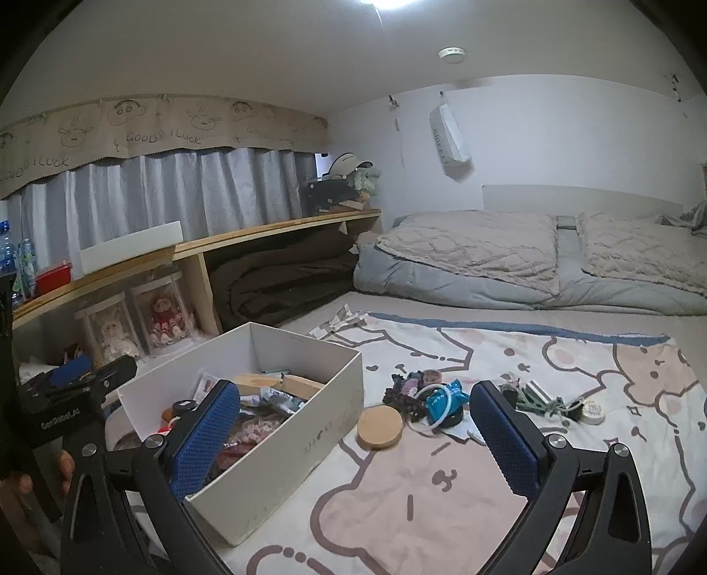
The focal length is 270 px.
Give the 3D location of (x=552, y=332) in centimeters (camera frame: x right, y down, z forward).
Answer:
(46.2, 6.5, 51.8)

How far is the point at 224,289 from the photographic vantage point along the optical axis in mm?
662

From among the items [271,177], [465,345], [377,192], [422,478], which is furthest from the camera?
[377,192]

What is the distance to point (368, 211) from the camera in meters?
1.330

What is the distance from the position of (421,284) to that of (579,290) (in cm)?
55.8

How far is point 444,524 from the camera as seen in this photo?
0.686ft

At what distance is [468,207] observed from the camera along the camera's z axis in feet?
3.857

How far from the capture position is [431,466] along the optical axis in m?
0.298

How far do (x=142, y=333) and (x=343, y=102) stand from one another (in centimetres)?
142.8

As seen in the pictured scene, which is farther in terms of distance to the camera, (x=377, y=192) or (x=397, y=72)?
(x=377, y=192)

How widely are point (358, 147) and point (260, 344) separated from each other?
4.236 feet

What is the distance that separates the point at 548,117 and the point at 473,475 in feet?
4.527

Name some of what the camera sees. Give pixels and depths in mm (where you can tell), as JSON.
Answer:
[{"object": "round cork coaster", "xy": [380, 427], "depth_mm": 365}, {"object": "blue packet", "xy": [441, 398], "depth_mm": 379}, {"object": "cartoon-print mat", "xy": [442, 487], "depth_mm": 261}, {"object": "white cardboard box", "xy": [305, 403]}]

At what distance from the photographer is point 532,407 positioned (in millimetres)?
340

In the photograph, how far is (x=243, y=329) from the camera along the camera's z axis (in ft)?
1.664

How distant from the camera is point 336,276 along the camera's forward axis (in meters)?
0.985

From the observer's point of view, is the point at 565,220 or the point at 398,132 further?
the point at 398,132

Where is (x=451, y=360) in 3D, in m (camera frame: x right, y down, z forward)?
(0.200, 0.116, 0.537)
